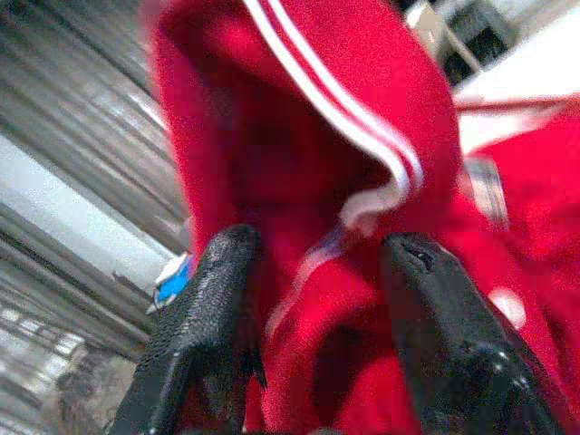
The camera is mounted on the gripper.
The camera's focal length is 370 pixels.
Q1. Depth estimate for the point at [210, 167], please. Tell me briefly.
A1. 10.7cm or so.

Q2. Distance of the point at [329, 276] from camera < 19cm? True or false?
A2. true

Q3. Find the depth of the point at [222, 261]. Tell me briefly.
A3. It's 7.4cm away.

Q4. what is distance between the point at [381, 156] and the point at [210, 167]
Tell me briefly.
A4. Straight line: 5.1cm.

